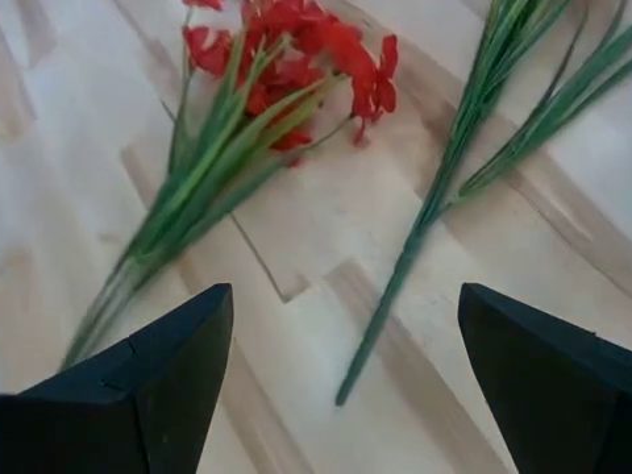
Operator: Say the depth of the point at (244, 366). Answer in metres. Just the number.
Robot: 0.218
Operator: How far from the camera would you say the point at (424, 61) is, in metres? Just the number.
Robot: 0.229
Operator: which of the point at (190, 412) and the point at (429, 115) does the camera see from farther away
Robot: point at (429, 115)
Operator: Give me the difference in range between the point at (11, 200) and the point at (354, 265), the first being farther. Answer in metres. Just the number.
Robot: 0.093
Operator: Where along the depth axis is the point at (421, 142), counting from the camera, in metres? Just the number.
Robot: 0.218
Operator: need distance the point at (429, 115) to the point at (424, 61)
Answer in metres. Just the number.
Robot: 0.033
